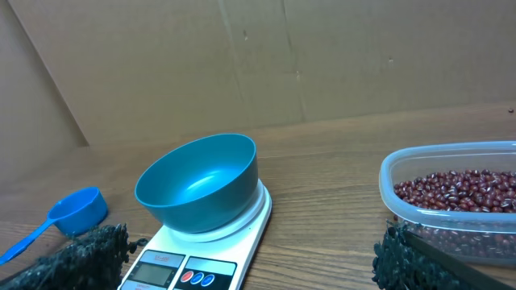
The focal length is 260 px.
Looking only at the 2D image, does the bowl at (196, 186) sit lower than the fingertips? no
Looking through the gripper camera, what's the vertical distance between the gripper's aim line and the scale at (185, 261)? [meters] down by 0.189 m
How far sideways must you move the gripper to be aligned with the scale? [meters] left by 0.086 m
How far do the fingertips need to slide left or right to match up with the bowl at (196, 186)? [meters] left by 0.097 m
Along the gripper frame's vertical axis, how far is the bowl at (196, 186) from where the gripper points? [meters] down by 0.165 m
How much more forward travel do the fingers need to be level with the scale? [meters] approximately 0.155 m
